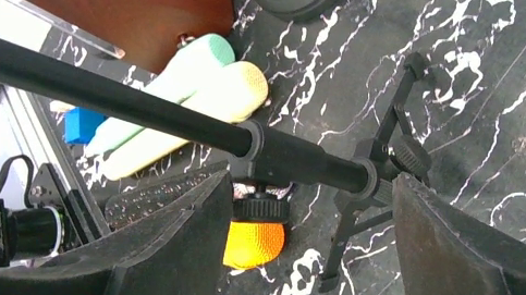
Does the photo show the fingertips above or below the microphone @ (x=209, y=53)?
below

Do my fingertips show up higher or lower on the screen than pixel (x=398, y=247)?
higher

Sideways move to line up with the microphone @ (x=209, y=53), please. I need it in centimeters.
left 9.2 centimeters

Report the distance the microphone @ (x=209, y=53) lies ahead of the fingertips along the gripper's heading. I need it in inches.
about 8.3 inches

